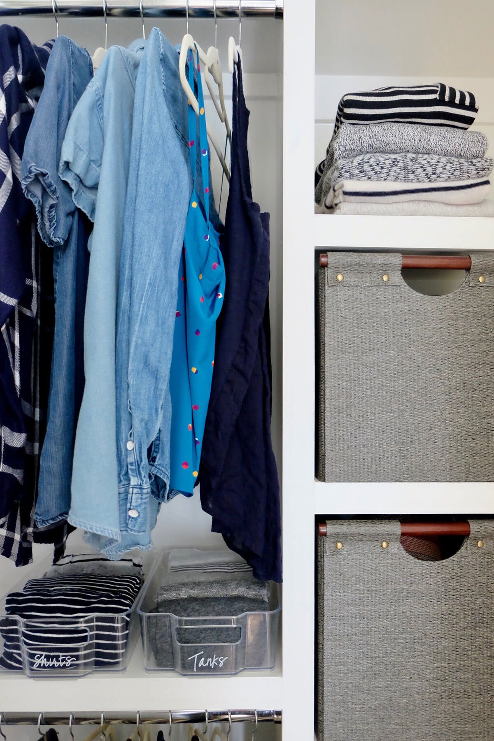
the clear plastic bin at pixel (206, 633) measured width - 20.7 cm
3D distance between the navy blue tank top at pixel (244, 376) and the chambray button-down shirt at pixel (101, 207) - 28.8 cm
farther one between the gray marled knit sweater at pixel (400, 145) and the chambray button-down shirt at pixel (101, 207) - the gray marled knit sweater
